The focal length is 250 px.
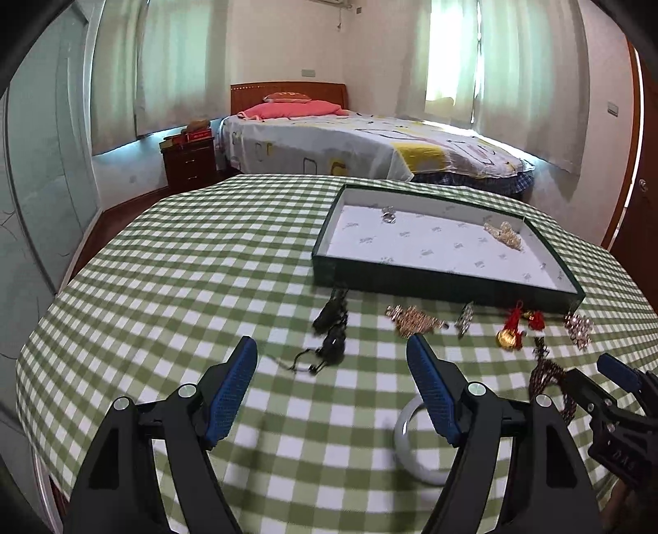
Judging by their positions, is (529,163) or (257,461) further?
(529,163)

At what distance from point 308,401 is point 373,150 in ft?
2.18

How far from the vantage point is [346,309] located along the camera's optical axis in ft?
0.72

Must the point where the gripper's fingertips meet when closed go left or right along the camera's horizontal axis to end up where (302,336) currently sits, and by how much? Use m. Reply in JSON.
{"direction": "left", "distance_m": 0.024}

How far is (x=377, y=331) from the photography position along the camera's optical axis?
0.667 feet

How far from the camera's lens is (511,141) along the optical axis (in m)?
1.22

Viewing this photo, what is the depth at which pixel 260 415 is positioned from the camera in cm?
14.3

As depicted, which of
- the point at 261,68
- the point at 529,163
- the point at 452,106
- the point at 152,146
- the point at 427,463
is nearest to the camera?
the point at 427,463

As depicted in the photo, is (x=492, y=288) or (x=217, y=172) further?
(x=217, y=172)

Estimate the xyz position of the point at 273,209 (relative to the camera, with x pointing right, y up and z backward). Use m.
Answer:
(-0.095, 0.105, -0.387)

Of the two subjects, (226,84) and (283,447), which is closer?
(283,447)

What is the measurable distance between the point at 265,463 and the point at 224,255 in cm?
23.4

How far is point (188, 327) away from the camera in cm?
19.7

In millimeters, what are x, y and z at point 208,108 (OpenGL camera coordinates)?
(-1116, 1499, -1701)

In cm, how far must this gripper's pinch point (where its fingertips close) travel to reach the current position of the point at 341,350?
5.6

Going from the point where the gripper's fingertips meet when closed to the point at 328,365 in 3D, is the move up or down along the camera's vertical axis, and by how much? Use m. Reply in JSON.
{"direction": "down", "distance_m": 0.032}

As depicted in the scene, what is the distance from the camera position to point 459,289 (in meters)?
0.22

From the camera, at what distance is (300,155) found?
0.93 meters

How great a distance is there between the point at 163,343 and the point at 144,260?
16.7 centimetres

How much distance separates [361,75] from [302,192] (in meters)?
2.68

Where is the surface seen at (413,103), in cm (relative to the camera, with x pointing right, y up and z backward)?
(70.5, 150.2, -175.0)

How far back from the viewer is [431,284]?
221 millimetres

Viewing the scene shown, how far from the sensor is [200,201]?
43.4 centimetres

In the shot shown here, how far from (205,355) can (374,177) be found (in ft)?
2.09

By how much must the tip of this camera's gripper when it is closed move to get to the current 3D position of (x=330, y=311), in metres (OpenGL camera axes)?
(-0.002, 0.005, -0.072)

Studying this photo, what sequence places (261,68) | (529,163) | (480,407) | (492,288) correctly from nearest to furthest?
(480,407)
(492,288)
(529,163)
(261,68)

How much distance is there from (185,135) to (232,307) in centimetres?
214.0
